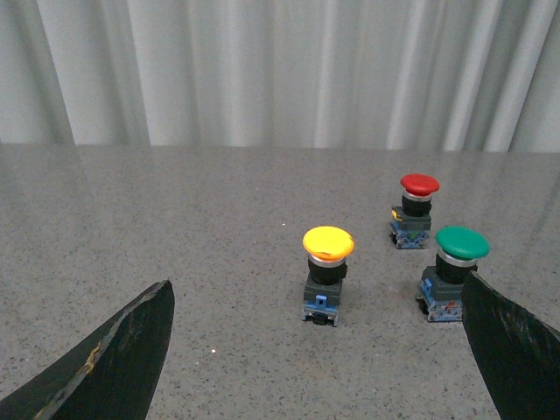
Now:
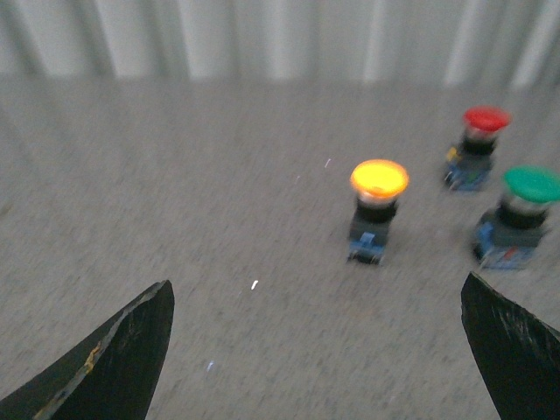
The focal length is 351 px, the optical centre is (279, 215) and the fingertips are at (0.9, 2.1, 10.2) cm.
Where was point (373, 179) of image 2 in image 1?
[321, 245]
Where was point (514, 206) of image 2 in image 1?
[446, 263]
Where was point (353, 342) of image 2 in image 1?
[311, 407]
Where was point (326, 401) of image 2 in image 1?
out of view
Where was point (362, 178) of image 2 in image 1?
[312, 243]
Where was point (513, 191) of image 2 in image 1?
[443, 250]
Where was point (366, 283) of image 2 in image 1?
[321, 344]
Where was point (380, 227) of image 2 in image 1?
[331, 289]
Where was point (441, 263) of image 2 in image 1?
[390, 320]
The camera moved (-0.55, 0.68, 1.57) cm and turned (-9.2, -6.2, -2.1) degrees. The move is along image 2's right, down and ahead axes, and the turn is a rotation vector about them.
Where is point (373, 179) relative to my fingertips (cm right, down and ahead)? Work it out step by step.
Match in image 1: (321, 245)
Lens distortion: small
With the camera's turn undone = (321, 245) rotated by (9.2, 6.2, 2.1) degrees = (360, 191)
Shift in x = 360 - 373 = -13 px
Pixels from centre = 360 - 279 = 81 px
Depth = (focal length * move right - pixels from centre * move ahead) / shift = (351 * (-0.55) - 81 * 1.57) / (-13) = (-193.05 - 127.17) / (-13) = -320.22 / (-13) = 24.6 cm
Right of the camera = (x - centre x) * depth / focal length = (373 - 279) * 24.6 / 351 = 6.6 cm
Down from the camera = (y - centre y) * depth / focal length = (179 - 215) * 24.6 / 351 = -2.5 cm
From the fingertips = (right, down, depth) - fingertips = (6.6, -2.5, 24.6) - (0.9, 2.1, 10.2) = (5.7, -4.6, 14.4) cm
Would the fingertips close on that exact spot? no
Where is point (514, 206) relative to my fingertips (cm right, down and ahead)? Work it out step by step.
Match in image 1: (446, 263)
Lens distortion: small
With the camera's turn undone = (446, 263) rotated by (9.2, 6.2, 2.1) degrees = (492, 215)
Shift in x = 492 - 514 = -22 px
Pixels from centre = 492 - 279 = 213 px
Depth = (focal length * move right - pixels from centre * move ahead) / shift = (351 * (-0.55) - 213 * 1.57) / (-22) = (-193.05 - 334.41) / (-22) = -527.46 / (-22) = 24.0 cm
Right of the camera: about 16.3 cm
Down from the camera: about -0.6 cm
From the fingertips = (right, down, depth) - fingertips = (16.3, -0.6, 24.0) - (0.9, 2.1, 10.2) = (15.4, -2.7, 13.8) cm
Would the fingertips close on that exact spot? no
